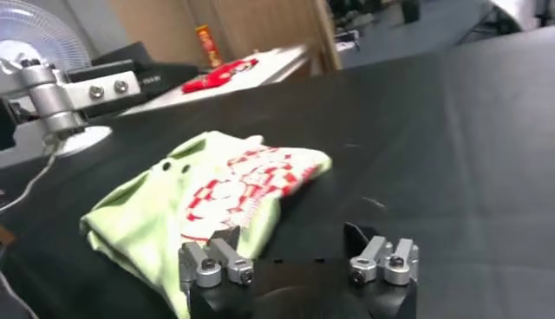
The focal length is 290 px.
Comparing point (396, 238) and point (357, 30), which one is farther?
point (357, 30)

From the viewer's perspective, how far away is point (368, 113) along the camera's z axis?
0.394 m

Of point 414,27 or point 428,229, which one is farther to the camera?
point 414,27

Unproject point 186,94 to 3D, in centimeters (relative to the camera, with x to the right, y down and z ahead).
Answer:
(-35.1, -26.7, 108.6)

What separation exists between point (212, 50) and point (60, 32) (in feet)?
2.402

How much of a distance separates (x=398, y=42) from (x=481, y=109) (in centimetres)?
400.7

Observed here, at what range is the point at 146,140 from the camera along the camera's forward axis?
28.06 inches

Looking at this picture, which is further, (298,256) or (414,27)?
(414,27)

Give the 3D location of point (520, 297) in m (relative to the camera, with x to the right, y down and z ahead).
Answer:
(0.128, 0.070, 0.150)

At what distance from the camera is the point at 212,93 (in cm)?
92.5

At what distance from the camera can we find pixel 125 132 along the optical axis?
2.962 ft

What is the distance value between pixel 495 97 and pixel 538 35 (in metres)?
0.188

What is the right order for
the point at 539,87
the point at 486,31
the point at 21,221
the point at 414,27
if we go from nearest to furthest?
1. the point at 539,87
2. the point at 21,221
3. the point at 486,31
4. the point at 414,27

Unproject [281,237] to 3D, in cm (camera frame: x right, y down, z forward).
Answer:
(0.2, 6.4, 25.1)

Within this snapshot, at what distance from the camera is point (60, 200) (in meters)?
0.558

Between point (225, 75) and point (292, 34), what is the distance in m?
0.642

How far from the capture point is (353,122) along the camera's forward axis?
38.9cm

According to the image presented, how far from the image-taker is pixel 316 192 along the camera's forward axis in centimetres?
28.6

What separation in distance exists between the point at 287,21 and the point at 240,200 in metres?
1.405

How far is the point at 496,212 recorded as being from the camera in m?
0.196

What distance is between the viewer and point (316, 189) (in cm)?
29.2

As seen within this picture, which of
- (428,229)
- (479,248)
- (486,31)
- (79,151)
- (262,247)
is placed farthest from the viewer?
(486,31)

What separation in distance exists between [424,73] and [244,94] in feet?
1.457
